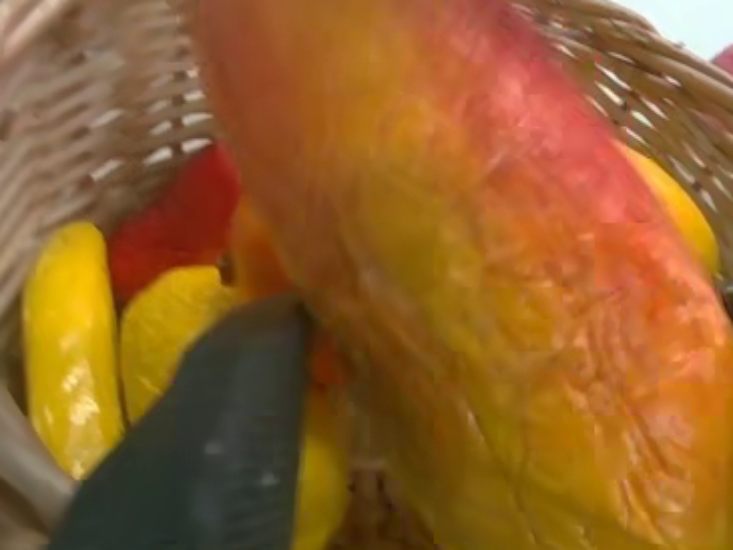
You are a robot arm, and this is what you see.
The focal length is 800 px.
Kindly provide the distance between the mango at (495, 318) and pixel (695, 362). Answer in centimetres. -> 2.1
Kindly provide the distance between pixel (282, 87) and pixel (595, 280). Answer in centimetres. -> 4.1
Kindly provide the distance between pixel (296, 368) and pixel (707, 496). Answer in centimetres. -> 4.3
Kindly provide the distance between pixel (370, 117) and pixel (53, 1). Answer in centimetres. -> 12.1
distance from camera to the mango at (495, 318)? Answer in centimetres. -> 7.8
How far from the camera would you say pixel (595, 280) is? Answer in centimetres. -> 7.8
